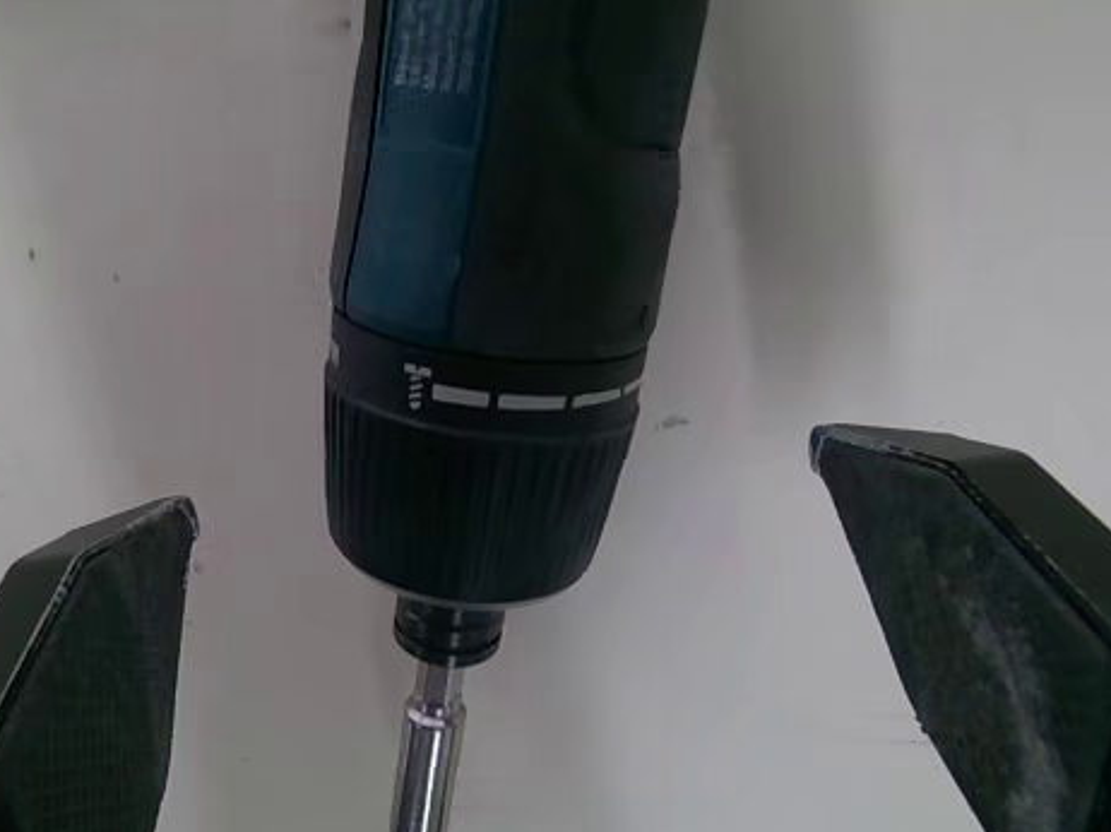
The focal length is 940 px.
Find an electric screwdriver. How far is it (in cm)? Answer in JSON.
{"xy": [530, 208], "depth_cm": 10.1}
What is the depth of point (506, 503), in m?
0.11
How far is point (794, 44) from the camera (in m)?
0.12
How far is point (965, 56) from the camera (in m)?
0.11
